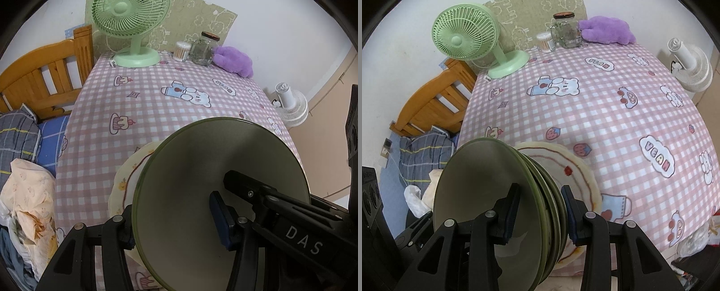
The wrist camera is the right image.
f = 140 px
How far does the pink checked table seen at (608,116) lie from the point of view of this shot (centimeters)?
25 cm.
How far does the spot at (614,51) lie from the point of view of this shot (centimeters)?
32 cm.
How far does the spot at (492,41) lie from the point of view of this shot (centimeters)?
27 cm.
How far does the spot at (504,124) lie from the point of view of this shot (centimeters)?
32 cm.
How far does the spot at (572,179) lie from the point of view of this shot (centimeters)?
18 cm.
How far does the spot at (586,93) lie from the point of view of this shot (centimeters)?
28 cm.
